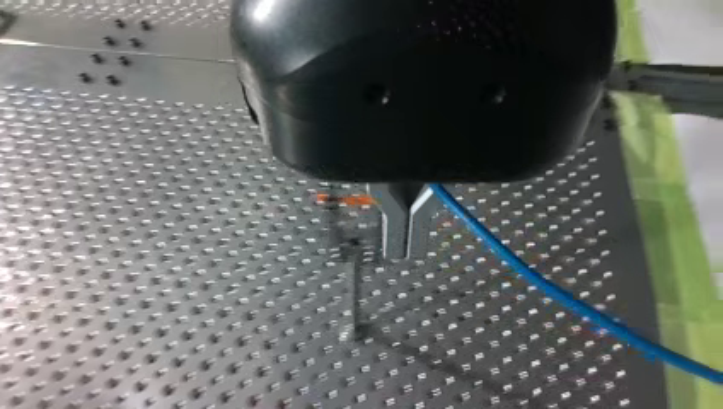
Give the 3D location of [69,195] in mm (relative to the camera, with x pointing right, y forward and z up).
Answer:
(-261, 455, 22)

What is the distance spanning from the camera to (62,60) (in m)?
0.55

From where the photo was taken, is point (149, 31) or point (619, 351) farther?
point (149, 31)

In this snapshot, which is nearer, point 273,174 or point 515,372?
point 515,372

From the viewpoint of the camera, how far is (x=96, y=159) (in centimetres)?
47.5

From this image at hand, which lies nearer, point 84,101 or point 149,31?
point 84,101

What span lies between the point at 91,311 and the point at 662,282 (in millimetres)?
441

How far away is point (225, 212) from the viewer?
0.45 meters

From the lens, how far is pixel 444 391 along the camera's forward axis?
0.36m

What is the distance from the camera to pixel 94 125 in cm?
49.9

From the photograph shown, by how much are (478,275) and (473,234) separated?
0.04 m

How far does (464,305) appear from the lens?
1.299ft

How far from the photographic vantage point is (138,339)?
0.38 m

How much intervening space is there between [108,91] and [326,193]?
0.854 ft

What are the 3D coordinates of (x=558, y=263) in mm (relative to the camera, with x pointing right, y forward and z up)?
(154, 418, -34)

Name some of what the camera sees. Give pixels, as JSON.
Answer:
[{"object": "cable", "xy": [527, 276]}]

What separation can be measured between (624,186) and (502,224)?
0.394 feet

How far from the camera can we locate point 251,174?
0.47m
